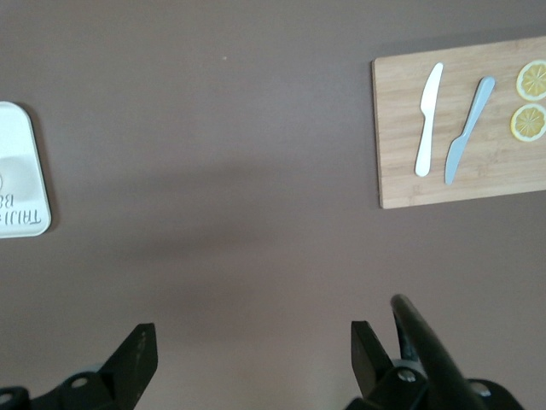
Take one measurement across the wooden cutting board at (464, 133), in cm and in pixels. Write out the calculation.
Real size ≈ 23.8 cm
Edge pixels: (454, 48), (472, 197)
Apparent size = √((472 − 454)² + (197 − 48)²) = 150 px
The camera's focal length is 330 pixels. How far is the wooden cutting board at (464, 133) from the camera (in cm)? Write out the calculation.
Depth = focal length × real size ÷ apparent size = 330 × 23.8 ÷ 150 = 52.4 cm
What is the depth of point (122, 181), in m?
0.55
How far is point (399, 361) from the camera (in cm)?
11.4
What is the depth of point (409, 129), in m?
0.52
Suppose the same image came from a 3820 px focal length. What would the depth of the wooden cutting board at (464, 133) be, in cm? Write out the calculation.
Depth = focal length × real size ÷ apparent size = 3820 × 23.8 ÷ 150 = 606.1 cm
